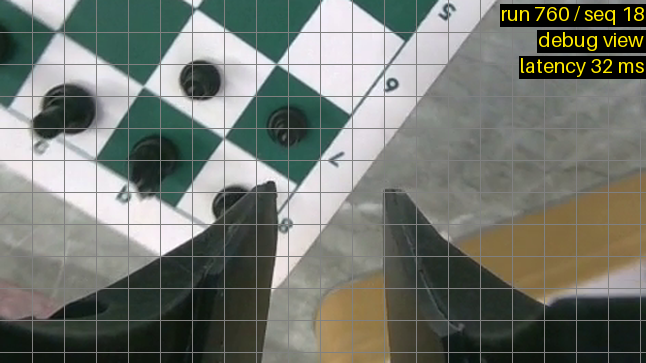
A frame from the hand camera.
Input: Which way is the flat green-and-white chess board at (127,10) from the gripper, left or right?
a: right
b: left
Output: b: left
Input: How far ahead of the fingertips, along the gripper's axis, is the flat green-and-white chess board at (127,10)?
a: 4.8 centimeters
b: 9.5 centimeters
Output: b: 9.5 centimeters
